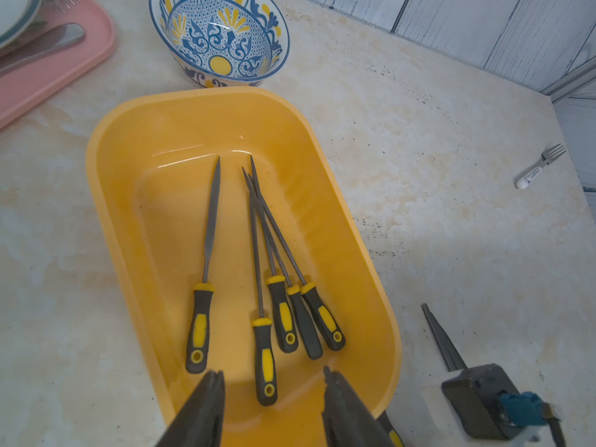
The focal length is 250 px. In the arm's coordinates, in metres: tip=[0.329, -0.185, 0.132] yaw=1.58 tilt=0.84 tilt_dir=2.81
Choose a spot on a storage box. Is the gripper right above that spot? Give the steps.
Storage box: pixel (124, 201)
Where the gripper would land: (212, 344)
Offset right in the image: about -0.075 m
Offset up in the image: about 0.101 m
Image right, in the arm's axes = (cos(yaw), sin(yaw)) = (cos(1.58), sin(1.58)) = (-0.009, 1.000)
Image up, in the arm's axes = (-sin(yaw), cos(yaw)) = (-1.000, -0.009)
Move = offset right * image right + offset up * image up = -0.075 * (-0.009, 1.000) + 0.101 * (-1.000, -0.009) = (-0.100, -0.076) m
Goal = tip + move = (0.329, -0.185) + (-0.100, -0.076) = (0.229, -0.261) m
Length of the move = sqrt((-0.100)^2 + (-0.076)^2) = 0.126 m
Lined up (within 0.02 m)? 0.126 >= 0.02, so no
